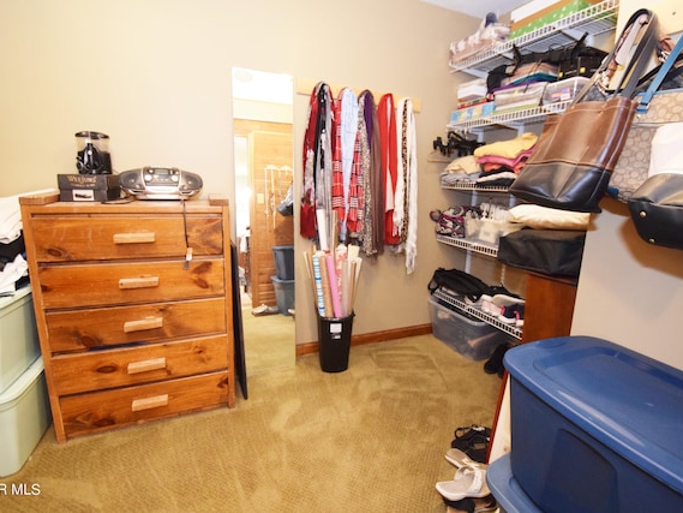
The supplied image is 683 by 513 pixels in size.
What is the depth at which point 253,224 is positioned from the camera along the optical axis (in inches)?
84.1

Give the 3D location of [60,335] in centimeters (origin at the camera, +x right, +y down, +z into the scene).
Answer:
(-120, 34, 145)

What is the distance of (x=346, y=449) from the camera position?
60.1 inches

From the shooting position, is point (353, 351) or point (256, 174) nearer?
point (256, 174)

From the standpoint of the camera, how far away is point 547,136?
0.90 meters

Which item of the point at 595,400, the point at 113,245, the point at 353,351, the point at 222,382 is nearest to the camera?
the point at 595,400

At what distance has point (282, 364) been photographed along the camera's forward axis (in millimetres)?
2217

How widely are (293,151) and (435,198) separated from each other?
1163mm

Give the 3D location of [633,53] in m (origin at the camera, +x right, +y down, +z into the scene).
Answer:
(0.76, -0.53, 0.84)

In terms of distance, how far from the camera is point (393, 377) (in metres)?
2.11

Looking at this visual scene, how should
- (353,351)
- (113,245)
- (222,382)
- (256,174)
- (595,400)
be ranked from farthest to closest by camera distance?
(353,351), (256,174), (222,382), (113,245), (595,400)

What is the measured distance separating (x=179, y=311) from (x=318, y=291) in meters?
0.79

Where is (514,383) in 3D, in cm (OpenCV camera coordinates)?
(42, 31, 78)

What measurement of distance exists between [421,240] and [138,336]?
6.43 feet

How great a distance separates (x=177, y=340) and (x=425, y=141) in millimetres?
2092

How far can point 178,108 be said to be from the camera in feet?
6.17

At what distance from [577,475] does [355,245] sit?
1.76 m

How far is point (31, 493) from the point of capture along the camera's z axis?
1.29 metres

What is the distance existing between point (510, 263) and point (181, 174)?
174cm

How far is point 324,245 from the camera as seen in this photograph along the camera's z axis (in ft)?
7.02

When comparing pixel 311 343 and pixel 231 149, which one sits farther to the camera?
pixel 311 343

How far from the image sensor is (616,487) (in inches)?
22.2

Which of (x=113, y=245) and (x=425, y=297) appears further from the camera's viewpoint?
(x=425, y=297)
